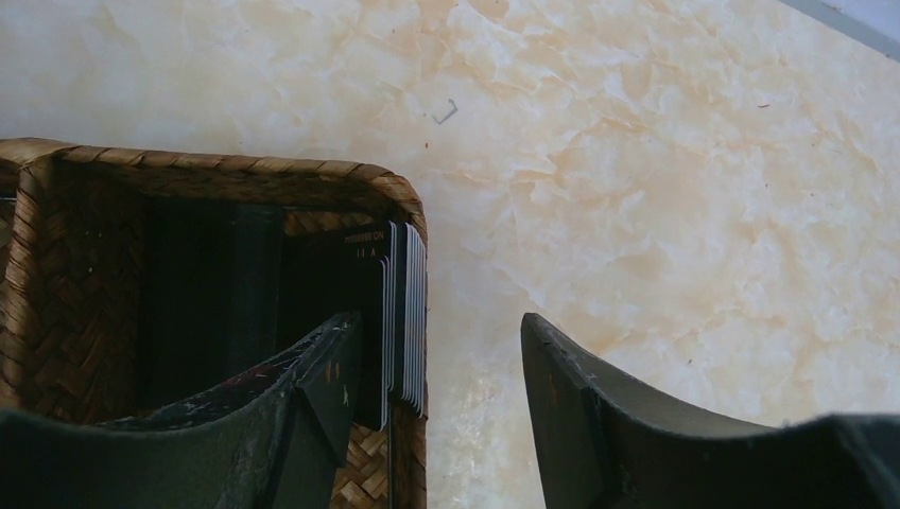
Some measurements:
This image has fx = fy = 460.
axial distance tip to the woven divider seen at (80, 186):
2.7 centimetres.
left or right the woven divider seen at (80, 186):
Left.
